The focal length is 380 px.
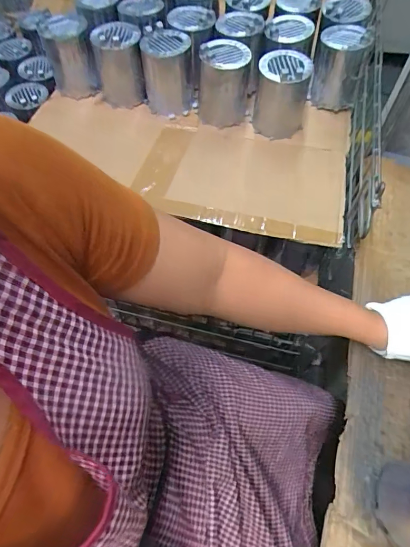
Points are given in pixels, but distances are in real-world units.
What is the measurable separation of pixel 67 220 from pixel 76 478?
0.180 m

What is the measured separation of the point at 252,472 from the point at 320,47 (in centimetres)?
71.2

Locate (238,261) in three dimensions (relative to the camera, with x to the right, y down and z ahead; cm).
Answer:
(3.5, -1.3, 40.1)

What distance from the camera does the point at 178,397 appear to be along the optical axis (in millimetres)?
545

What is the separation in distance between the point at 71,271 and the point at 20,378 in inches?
3.09

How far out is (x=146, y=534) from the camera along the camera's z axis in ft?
1.389

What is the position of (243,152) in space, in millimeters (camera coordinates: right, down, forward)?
(72, -228, 719)

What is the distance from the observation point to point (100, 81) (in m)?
0.751

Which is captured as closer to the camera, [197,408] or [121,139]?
[197,408]

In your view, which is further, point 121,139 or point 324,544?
point 121,139

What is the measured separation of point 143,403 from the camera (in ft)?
1.061

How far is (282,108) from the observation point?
75.6cm

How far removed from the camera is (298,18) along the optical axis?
2.312 ft

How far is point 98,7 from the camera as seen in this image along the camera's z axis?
0.738 meters

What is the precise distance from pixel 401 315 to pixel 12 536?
1.440ft

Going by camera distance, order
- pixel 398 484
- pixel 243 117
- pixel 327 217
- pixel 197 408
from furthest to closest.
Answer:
pixel 243 117 → pixel 327 217 → pixel 197 408 → pixel 398 484

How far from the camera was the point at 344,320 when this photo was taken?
44.2 centimetres

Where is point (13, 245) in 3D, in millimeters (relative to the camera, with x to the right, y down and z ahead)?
(-116, -17, 233)

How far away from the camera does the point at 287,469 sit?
648 mm

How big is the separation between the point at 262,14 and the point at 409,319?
0.614 metres

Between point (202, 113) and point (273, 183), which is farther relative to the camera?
point (202, 113)

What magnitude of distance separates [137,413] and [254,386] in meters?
0.341

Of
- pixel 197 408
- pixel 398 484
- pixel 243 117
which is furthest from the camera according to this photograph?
pixel 243 117
